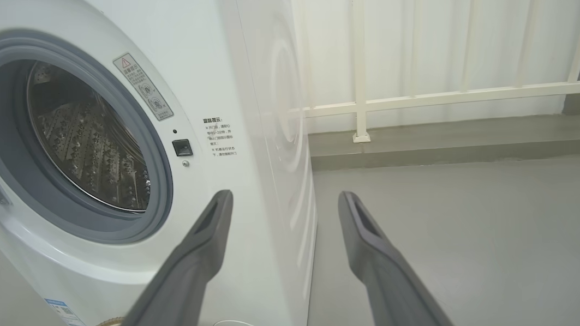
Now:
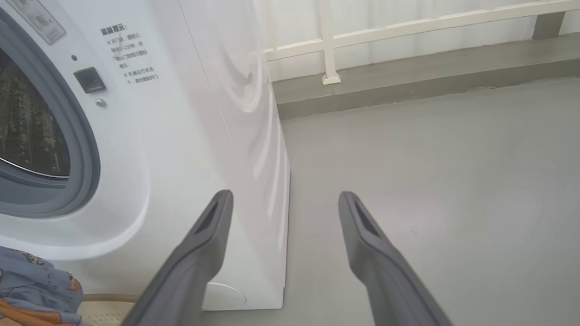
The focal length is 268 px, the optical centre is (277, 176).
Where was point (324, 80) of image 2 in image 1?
[355, 138]
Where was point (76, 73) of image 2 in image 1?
[173, 142]
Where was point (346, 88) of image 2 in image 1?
[375, 148]
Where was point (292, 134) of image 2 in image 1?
[322, 185]
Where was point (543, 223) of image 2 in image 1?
[566, 301]
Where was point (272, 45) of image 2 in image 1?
[309, 104]
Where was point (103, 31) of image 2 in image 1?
[204, 120]
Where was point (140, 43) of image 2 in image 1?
[229, 130]
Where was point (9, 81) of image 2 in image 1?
[92, 123]
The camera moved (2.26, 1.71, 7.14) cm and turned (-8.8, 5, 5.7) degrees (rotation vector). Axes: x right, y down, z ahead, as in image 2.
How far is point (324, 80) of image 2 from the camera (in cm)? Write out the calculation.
In image 1: (355, 138)
Lens distortion: small
Corrected for the turn = (355, 138) rotated by (8.8, -5, -5.7) degrees = (326, 89)
Parallax in y = 89 − 80 = 9 px, too small to triangulate
Estimated depth ≈ 117.4 cm
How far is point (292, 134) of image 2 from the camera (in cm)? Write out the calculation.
In image 1: (322, 185)
Lens distortion: small
Corrected for the turn = (322, 185) rotated by (8.8, -5, -5.7) degrees = (297, 140)
Parallax in y = 140 − 134 = 6 px, too small to triangulate
Estimated depth ≈ 105.0 cm
